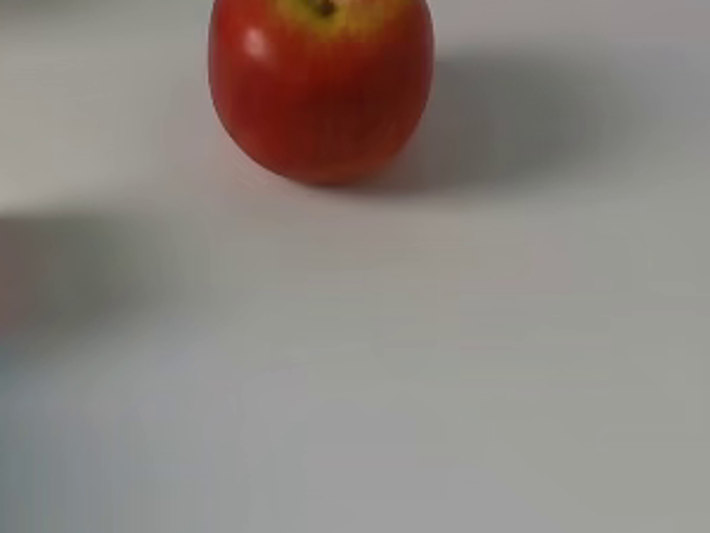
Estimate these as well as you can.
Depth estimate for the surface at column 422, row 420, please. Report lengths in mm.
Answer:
444
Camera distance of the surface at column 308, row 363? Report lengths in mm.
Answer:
456
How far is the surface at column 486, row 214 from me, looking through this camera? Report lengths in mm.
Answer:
500
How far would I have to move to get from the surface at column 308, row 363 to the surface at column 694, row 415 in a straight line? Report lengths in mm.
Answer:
121
